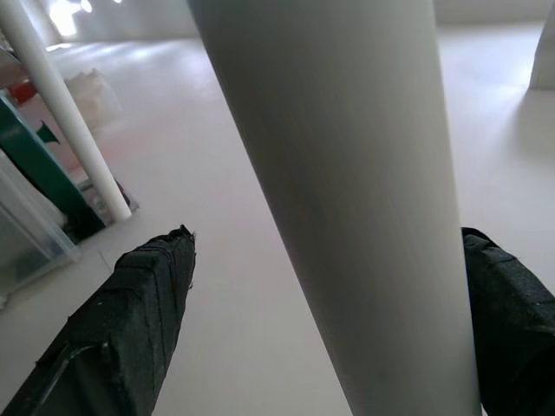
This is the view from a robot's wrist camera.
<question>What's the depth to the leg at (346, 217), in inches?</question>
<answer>2.3 inches or so.</answer>
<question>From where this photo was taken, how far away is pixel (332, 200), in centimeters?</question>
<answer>Depth: 5.9 centimeters.</answer>
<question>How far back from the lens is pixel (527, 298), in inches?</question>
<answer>Depth: 2.5 inches.</answer>
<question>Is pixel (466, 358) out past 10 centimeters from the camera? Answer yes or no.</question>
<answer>No</answer>
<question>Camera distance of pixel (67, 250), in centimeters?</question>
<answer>The camera is 61.3 centimeters from pixel (67, 250).</answer>
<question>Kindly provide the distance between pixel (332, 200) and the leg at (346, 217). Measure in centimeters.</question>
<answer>Looks like 0.4 centimeters.</answer>
